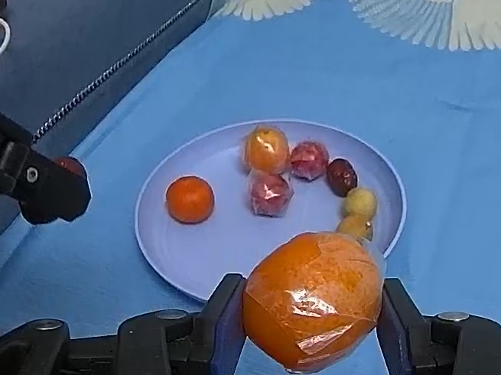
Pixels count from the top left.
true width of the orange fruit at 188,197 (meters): 0.037
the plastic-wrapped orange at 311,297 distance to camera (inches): 5.1
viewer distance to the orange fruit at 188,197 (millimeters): 420
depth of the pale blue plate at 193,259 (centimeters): 40.3
